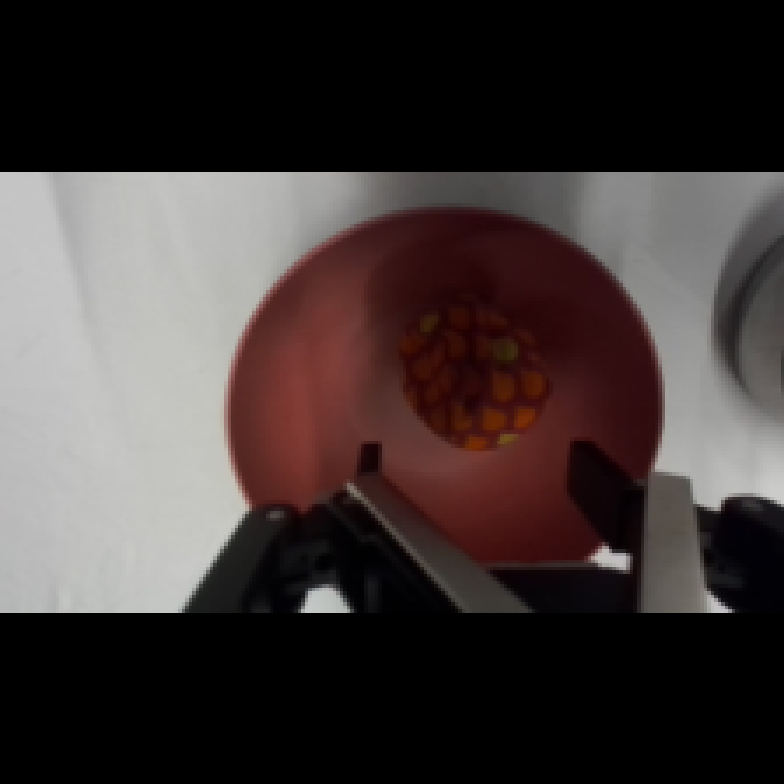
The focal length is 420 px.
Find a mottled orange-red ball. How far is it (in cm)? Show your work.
Pixel: (474, 376)
Edge pixels: (422, 322), (526, 426)
Size in the image = √((526 − 422)² + (426 − 322)²) = 147 px
True size ≈ 7.3 cm
Depth = focal length × true size ÷ size in the image = 420 × 7.3 ÷ 147 = 20.9 cm
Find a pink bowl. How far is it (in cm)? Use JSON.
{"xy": [288, 404], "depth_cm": 20.3}
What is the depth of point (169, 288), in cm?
21.2
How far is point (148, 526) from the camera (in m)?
0.25
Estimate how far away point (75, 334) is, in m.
0.22
